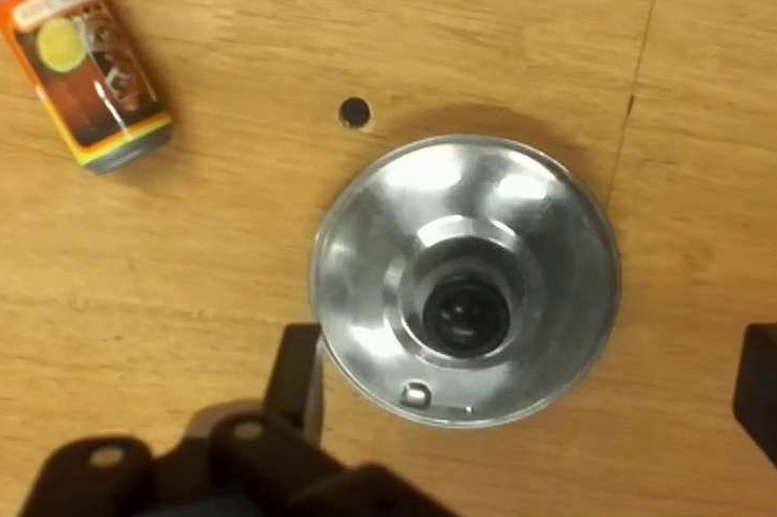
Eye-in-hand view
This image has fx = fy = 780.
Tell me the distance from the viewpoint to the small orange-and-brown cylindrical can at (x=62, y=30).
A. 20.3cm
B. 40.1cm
A. 20.3cm
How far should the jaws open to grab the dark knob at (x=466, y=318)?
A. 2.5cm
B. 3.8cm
A. 2.5cm
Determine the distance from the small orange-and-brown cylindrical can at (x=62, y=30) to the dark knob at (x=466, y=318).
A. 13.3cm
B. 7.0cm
A. 13.3cm
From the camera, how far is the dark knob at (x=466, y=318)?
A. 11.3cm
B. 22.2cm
B. 22.2cm
